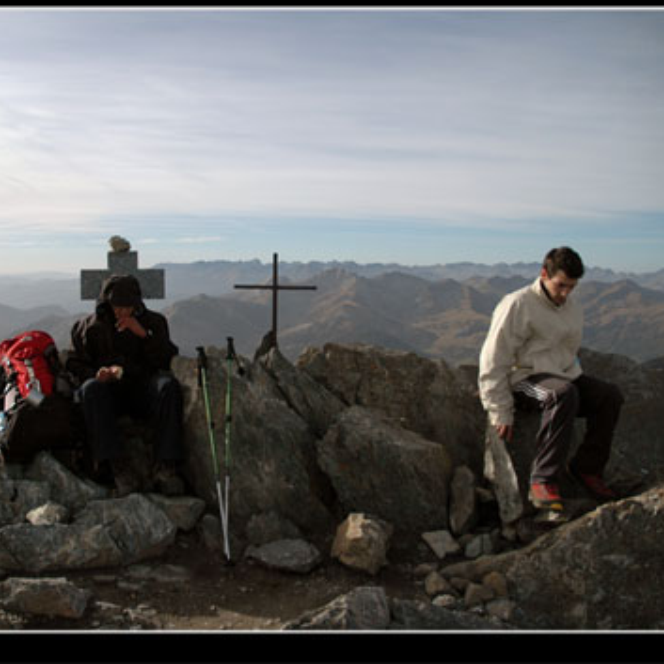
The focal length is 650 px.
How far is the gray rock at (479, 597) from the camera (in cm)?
616.4
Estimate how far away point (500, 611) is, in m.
6.020
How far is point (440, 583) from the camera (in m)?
6.352
